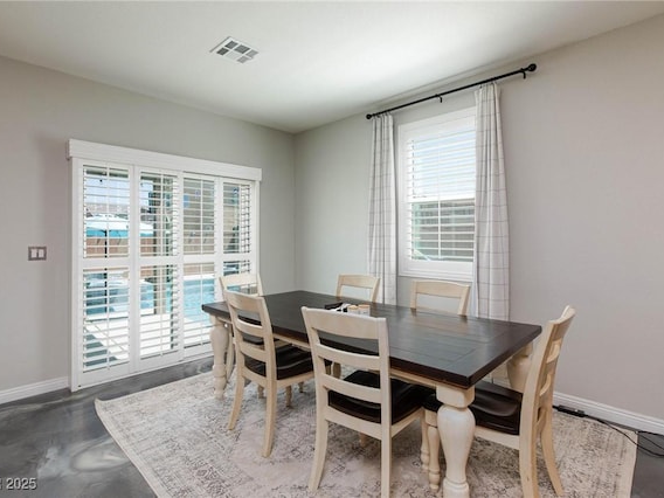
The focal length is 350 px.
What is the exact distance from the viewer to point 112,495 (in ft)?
5.70

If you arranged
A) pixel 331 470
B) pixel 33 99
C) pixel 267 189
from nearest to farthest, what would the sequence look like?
1. pixel 331 470
2. pixel 33 99
3. pixel 267 189

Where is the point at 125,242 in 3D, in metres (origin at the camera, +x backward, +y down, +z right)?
(-3.27, -0.06, -1.89)

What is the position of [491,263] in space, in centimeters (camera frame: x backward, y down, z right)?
(-269, 11, 126)

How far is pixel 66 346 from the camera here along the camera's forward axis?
10.0ft

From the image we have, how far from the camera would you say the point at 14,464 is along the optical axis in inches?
78.5

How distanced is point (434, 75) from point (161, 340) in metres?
3.53

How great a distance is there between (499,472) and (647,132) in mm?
2260

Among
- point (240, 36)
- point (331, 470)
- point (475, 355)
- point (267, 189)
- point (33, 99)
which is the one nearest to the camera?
point (475, 355)

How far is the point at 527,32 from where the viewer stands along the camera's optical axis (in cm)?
231

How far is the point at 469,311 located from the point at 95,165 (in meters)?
3.48

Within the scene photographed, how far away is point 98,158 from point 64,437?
2167mm

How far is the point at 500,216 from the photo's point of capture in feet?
8.80

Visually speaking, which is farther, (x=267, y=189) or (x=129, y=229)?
(x=267, y=189)

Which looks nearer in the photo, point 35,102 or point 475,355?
point 475,355

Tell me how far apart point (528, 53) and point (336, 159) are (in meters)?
2.20

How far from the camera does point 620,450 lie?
1958 millimetres

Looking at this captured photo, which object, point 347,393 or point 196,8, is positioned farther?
point 196,8

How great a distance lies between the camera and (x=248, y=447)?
209 cm

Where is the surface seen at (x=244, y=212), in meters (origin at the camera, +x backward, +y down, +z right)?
(-4.23, -0.45, -1.04)

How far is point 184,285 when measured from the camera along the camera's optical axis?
142 inches

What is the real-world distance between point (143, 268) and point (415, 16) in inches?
121

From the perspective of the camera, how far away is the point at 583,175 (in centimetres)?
240
